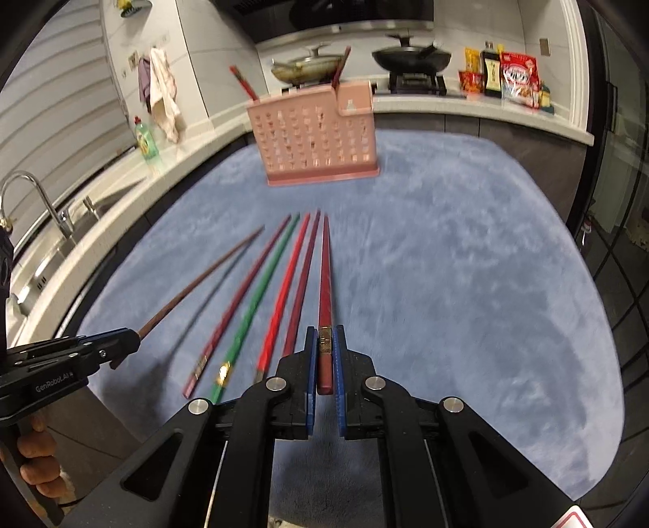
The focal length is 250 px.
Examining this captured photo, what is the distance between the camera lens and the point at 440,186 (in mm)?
317

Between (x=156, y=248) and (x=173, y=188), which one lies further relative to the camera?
(x=173, y=188)

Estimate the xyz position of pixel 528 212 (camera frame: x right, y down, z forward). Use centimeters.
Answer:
(27.4, -8.2, 25.1)

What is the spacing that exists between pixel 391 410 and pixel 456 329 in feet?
0.46

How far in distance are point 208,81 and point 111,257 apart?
78.2 cm

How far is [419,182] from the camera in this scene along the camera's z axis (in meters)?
0.33

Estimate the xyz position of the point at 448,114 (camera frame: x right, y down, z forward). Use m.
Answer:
(0.378, -0.490, 0.595)

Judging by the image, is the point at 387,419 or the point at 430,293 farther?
the point at 430,293

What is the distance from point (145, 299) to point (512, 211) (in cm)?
49.1

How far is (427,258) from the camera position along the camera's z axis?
229 millimetres

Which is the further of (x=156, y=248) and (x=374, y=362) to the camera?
(x=156, y=248)

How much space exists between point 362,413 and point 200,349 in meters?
0.18

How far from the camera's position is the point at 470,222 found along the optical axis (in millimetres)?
255

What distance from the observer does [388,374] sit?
6.38 inches

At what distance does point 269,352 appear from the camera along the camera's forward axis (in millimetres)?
186

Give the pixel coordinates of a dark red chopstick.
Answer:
(325, 276)

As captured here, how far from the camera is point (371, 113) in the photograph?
297mm

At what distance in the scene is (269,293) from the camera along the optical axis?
0.763 ft
